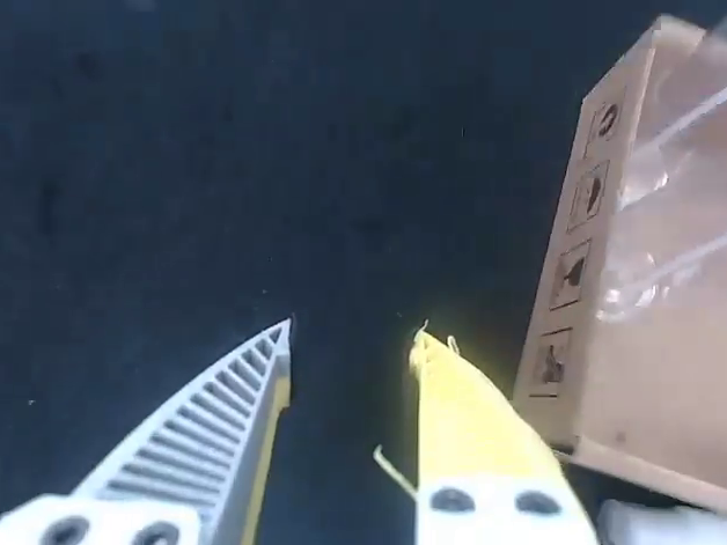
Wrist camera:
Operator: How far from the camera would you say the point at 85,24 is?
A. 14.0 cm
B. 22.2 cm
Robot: B
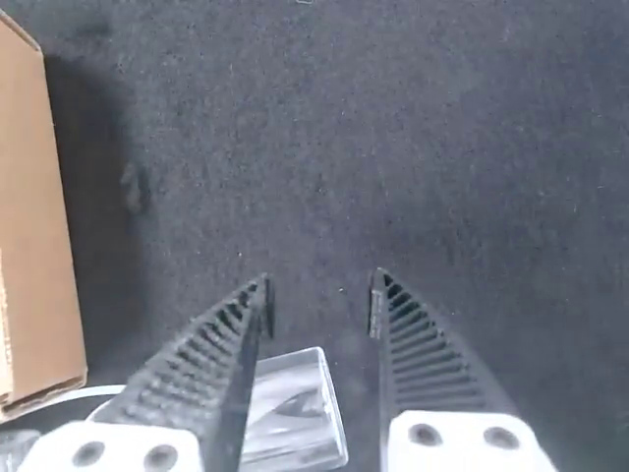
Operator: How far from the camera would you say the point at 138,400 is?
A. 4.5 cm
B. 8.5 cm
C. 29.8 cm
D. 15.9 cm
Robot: B
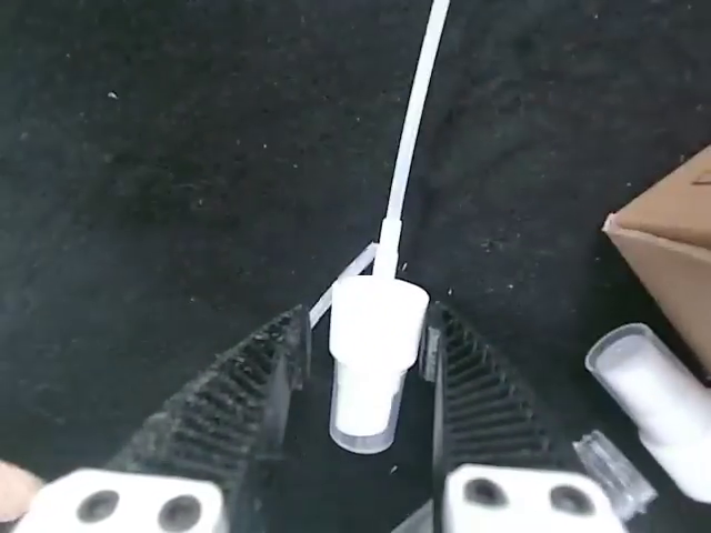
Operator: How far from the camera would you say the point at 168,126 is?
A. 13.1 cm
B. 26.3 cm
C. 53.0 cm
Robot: A
